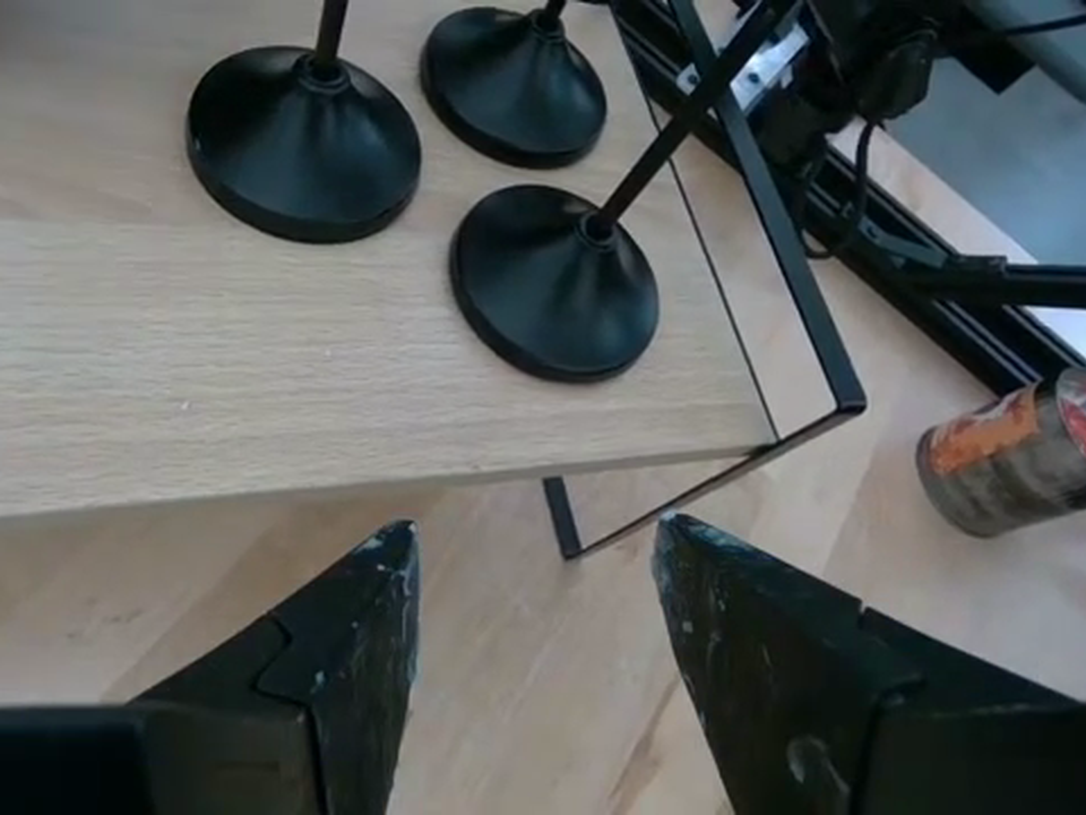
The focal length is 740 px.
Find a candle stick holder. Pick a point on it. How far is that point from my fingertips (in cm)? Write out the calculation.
Where the fingertips would meet: at (533, 544), depth ≈ 11.0 cm
Candle stick holder: at (302, 132), depth ≈ 20.5 cm
Ahead = object depth − fingertip depth = 20.5 − 11.0 = 9.5 cm
Right of the fingertips ≈ -5.6 cm
Down from the fingertips ≈ -9.9 cm
Straight-line distance = √(ahead² + right² + down²) = √(9.5² + (-5.6)² + (-9.9)²) = 14.8 cm
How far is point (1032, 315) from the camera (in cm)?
55.4
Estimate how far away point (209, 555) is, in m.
0.30
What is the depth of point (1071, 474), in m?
0.40
